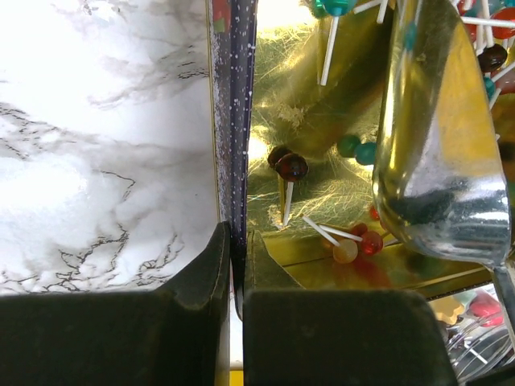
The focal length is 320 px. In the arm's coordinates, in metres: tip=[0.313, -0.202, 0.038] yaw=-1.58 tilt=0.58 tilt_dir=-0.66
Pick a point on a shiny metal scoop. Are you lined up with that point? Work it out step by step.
Shiny metal scoop: pixel (440, 195)
Spot straight below the gripper: (232, 216)
Error right in the image: about 0.057 m
Error up in the image: about 0.033 m
Image right, in the arm's axes = (cos(yaw), sin(yaw)) = (cos(-1.58), sin(-1.58)) = (-0.009, -1.000)
Image up, in the arm's axes = (-sin(yaw), cos(yaw)) = (1.000, -0.009)
Move = error right * image right + error up * image up = 0.057 * (-0.009, -1.000) + 0.033 * (1.000, -0.009) = (0.032, -0.057) m
Goal = tip + move = (0.313, -0.202) + (0.032, -0.057) = (0.345, -0.259) m
Length of the move = sqrt(0.032^2 + (-0.057)^2) = 0.065 m
Lined up (within 0.02 m)? 0.065 >= 0.02, so no
